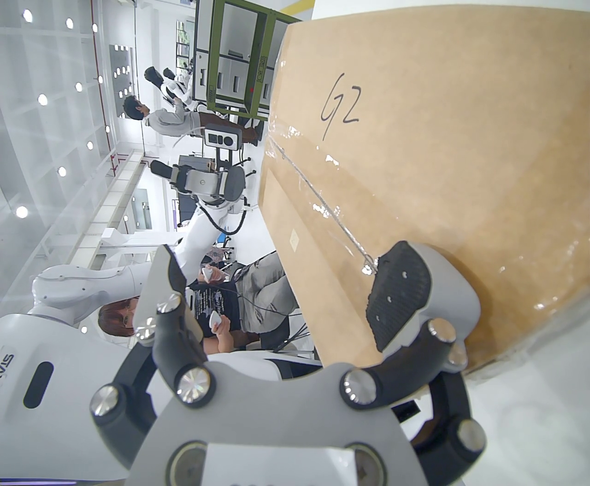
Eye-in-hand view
(1) Camera distance of the spot at x=62, y=418, in cm? Answer in JSON.
Solution: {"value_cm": 28.6}
(2) What's the camera depth reading for the spot at x=61, y=67, in cm? Answer in JSON.
Solution: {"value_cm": 370.3}
(3) does the spot at x=439, y=253 exceed 5 cm in distance from the camera
Answer in JSON.
Solution: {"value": true}
